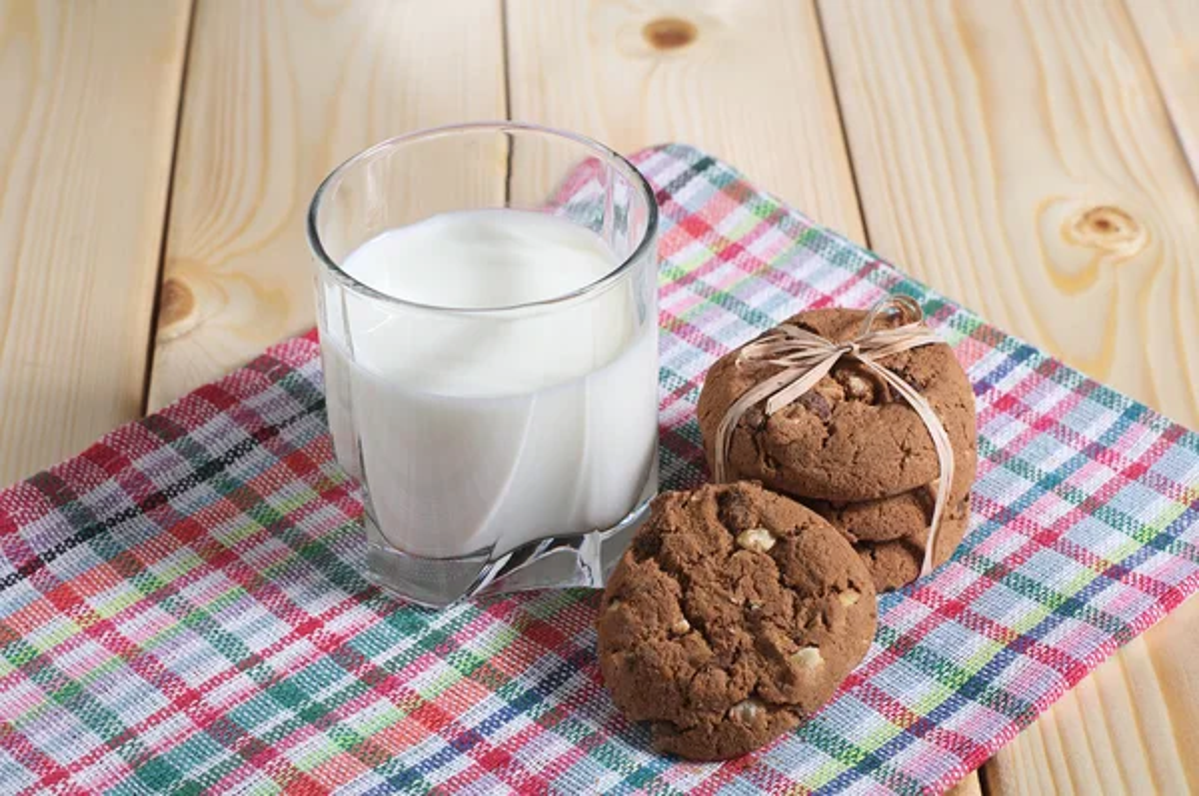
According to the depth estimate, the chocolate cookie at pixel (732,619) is fifty-six centimetres from the camera.
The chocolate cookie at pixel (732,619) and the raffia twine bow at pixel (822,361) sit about seven centimetres from each other.
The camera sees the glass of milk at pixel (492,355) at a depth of fifty-seven centimetres.
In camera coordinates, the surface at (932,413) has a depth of fifty-nine centimetres.
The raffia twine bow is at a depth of sixty centimetres.
